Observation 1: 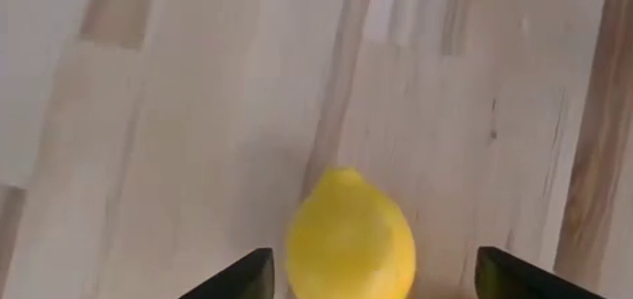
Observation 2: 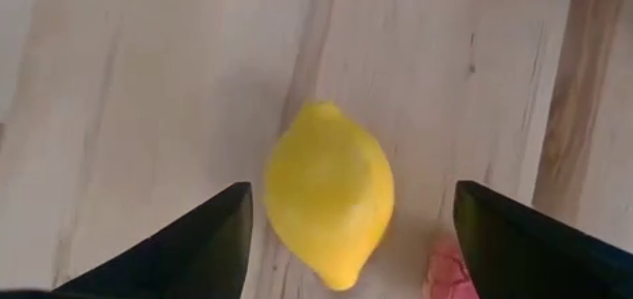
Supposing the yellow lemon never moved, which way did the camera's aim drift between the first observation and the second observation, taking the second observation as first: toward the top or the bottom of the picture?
the top
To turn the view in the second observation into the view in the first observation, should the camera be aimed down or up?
up
